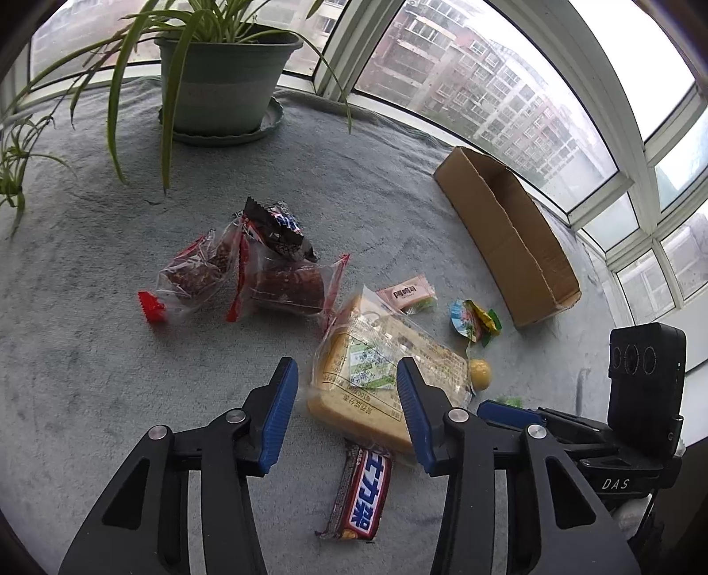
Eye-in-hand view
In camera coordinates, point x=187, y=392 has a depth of 13.3 centimeters.
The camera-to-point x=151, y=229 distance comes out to 16.4 centimeters.
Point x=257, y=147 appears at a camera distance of 24.6 centimeters.
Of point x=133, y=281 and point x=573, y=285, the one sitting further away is point x=573, y=285.
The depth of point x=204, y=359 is 14.6 centimeters.
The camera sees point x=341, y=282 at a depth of 21.3 centimeters.
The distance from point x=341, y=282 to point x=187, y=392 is 13.8 centimeters.
